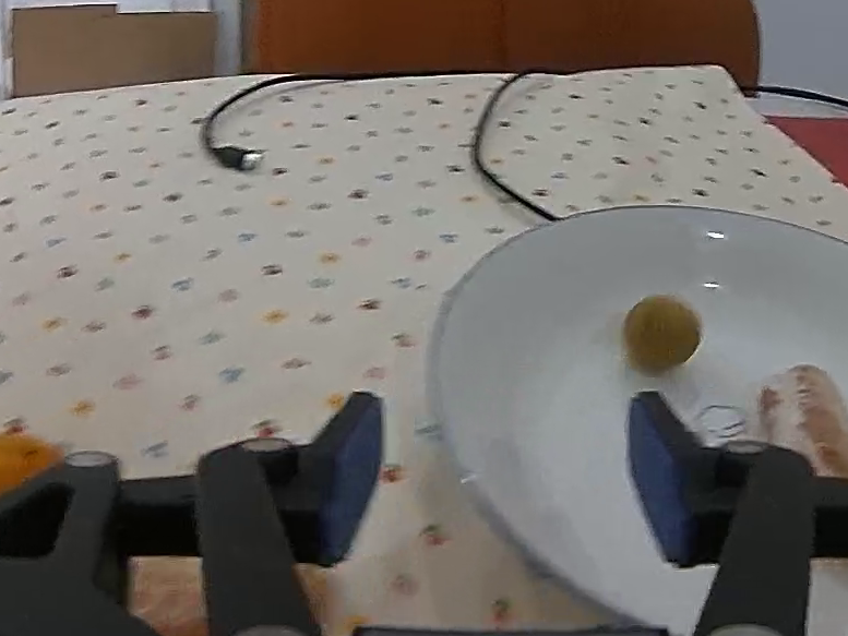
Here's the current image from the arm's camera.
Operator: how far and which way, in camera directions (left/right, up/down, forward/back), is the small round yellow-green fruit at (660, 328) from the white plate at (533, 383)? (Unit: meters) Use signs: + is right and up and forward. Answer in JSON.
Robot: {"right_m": 0.044, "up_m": 0.016, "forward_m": 0.011}
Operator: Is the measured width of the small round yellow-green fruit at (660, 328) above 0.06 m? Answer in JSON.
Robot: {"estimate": false}
